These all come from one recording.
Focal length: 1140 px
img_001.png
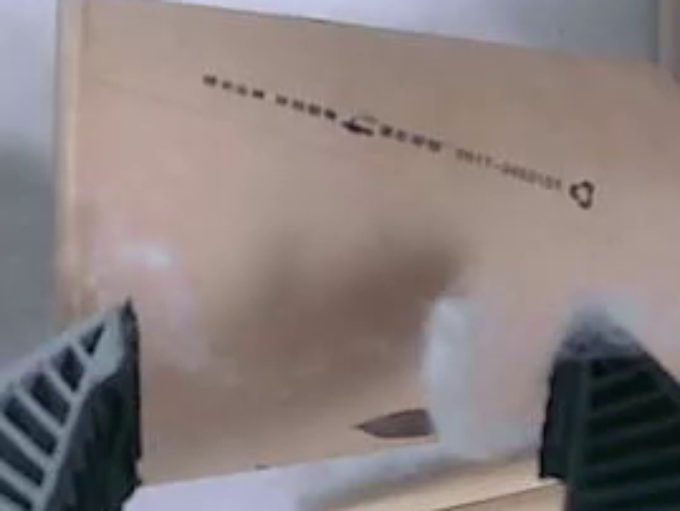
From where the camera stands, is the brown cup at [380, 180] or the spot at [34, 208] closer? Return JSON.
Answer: {"estimate": "brown cup at [380, 180]"}
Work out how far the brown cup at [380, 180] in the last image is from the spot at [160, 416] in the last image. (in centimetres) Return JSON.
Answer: {"estimate_cm": 3.8}
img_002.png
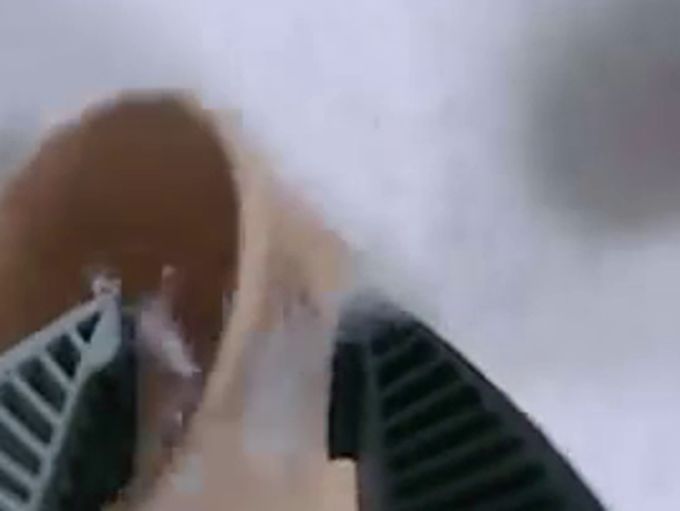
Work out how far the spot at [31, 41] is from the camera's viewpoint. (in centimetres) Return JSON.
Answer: {"estimate_cm": 18.3}
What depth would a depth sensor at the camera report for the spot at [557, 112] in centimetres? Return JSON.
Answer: {"estimate_cm": 19.4}
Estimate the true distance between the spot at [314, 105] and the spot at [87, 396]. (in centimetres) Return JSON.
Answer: {"estimate_cm": 9.0}
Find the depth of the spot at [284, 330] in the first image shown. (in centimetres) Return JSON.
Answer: {"estimate_cm": 13.5}
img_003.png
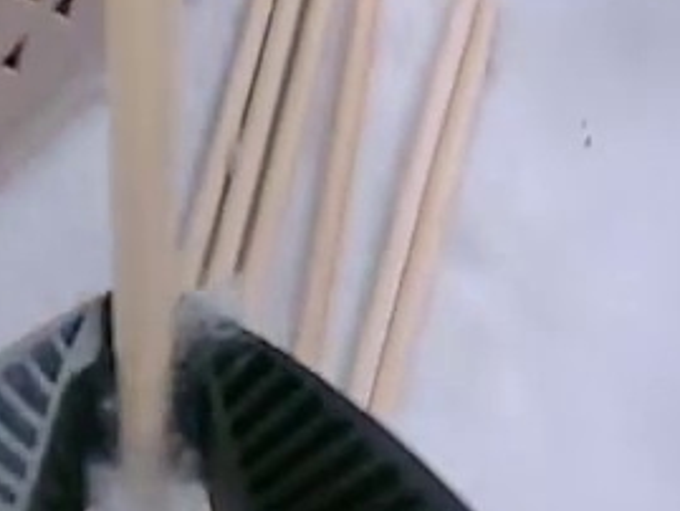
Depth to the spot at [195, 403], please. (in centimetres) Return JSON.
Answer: {"estimate_cm": 12.3}
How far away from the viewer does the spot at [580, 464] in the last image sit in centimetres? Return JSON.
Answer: {"estimate_cm": 24.8}
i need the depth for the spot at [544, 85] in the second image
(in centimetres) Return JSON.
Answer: {"estimate_cm": 19.2}
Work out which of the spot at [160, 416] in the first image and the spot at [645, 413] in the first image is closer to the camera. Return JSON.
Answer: {"estimate": "spot at [645, 413] in the first image"}
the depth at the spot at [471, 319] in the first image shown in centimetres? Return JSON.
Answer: {"estimate_cm": 14.1}
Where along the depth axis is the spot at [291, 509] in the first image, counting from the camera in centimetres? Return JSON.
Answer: {"estimate_cm": 19.3}
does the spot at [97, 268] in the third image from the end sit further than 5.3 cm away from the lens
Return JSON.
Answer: {"estimate": true}
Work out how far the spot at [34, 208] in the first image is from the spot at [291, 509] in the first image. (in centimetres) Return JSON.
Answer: {"estimate_cm": 6.7}
